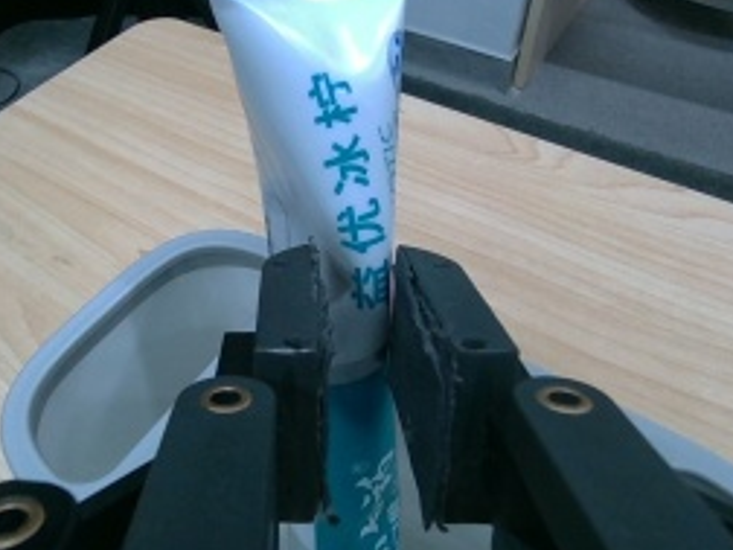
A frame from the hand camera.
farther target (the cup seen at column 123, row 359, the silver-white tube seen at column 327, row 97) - the cup
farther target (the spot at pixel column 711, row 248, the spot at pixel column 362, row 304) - the spot at pixel column 711, row 248
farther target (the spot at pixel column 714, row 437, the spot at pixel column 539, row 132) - the spot at pixel column 539, row 132
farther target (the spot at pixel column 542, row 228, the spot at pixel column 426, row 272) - the spot at pixel column 542, row 228
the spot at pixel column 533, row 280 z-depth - 30 cm
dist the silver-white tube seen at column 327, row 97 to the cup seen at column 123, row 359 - 10 cm
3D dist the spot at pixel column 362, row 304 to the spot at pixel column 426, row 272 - 1 cm
